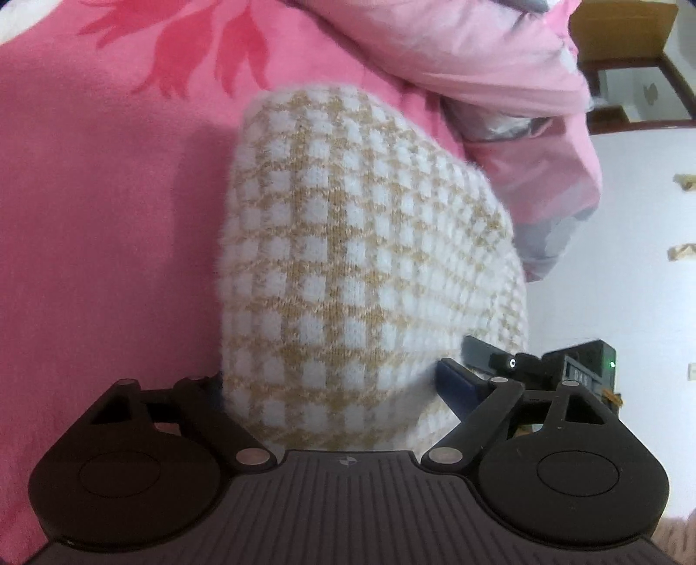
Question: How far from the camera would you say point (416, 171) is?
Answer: I'd say 12.8 cm.

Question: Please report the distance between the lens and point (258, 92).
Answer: Depth: 17.5 cm.

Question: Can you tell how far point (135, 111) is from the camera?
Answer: Somewhere near 11.5 cm.

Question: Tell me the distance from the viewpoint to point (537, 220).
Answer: Its depth is about 45.4 cm.

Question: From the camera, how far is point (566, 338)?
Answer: Roughly 131.2 cm.

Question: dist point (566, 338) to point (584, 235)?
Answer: Looks like 53.9 cm.

